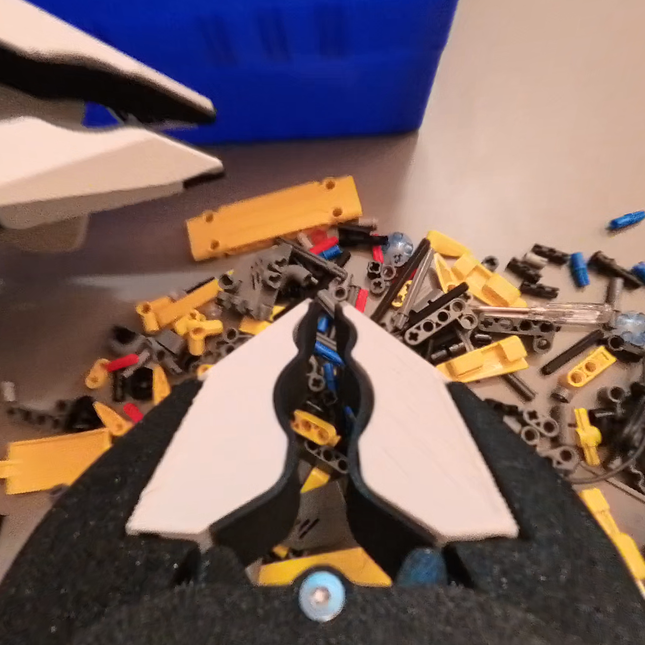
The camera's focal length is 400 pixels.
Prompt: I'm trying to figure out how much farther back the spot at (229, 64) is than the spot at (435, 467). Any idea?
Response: 4.1 inches

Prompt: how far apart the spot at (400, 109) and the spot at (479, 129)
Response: 1.9 inches

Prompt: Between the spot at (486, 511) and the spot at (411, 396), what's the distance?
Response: 1.2 inches

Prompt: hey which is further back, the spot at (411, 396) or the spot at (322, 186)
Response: the spot at (322, 186)

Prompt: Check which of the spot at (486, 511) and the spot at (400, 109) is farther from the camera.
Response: the spot at (400, 109)

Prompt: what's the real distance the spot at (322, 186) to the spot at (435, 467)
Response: 6.5 inches

